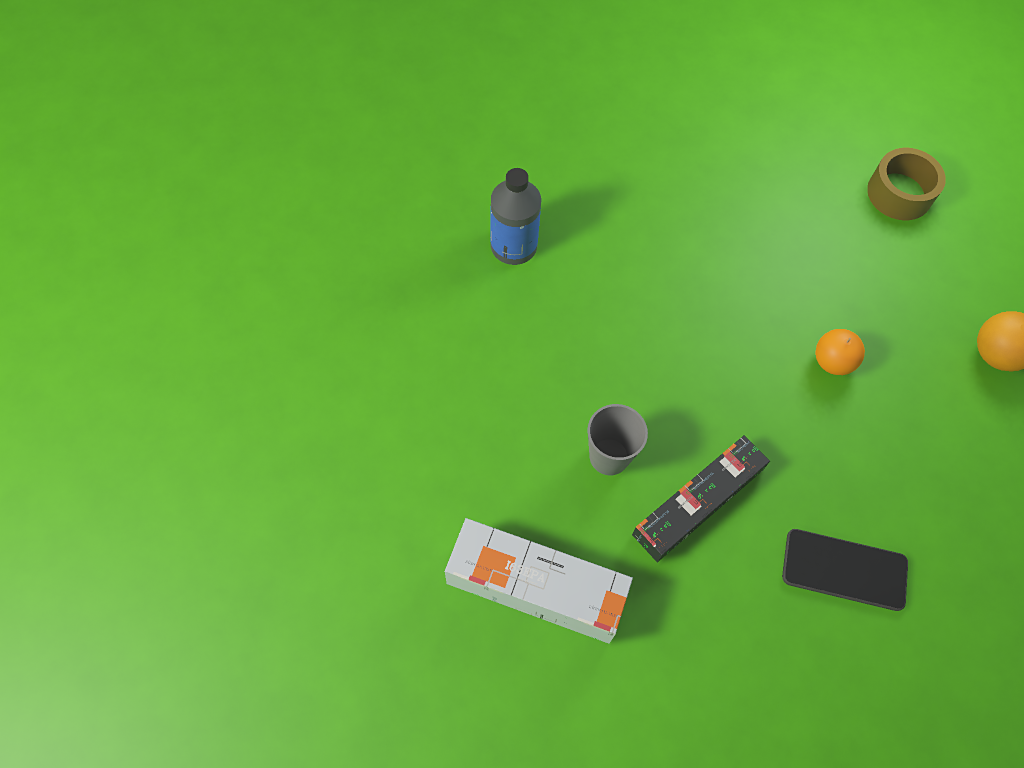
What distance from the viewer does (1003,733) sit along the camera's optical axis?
1108 mm

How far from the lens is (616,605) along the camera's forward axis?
109.5 cm

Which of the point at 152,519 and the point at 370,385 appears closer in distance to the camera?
the point at 152,519

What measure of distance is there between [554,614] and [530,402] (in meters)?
0.299

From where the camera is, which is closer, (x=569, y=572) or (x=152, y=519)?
(x=569, y=572)

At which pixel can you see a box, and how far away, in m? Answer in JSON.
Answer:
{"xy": [538, 580], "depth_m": 1.105}

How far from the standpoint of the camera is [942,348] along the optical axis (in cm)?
132.4

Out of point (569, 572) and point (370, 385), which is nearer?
point (569, 572)

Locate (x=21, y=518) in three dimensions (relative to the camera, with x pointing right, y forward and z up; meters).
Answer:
(-0.618, 1.189, -0.170)

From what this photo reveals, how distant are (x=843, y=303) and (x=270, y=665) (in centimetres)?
91.5

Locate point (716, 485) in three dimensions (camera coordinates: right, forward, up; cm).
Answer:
(25.8, 119.1, -12.8)

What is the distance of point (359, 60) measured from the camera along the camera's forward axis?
152.3 centimetres

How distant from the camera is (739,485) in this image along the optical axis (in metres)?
1.191

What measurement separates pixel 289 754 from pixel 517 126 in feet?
3.127

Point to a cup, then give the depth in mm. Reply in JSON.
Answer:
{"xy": [615, 438], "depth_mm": 1245}

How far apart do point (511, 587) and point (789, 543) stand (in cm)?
36.4

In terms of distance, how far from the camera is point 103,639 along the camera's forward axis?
112.8cm

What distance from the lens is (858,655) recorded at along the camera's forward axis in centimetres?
114.2

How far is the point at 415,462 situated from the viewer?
1.233 meters
